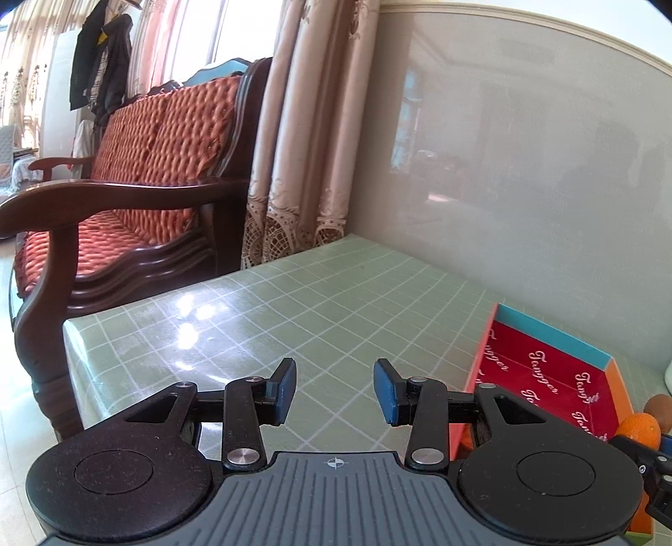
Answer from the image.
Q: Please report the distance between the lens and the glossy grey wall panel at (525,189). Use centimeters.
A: 44.0 cm
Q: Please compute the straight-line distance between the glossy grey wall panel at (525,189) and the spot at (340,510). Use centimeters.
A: 54.7 cm
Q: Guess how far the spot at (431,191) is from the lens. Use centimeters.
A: 54.3 cm
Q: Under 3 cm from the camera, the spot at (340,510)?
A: no
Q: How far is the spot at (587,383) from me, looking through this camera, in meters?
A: 0.256 m
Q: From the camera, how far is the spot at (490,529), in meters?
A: 0.038 m
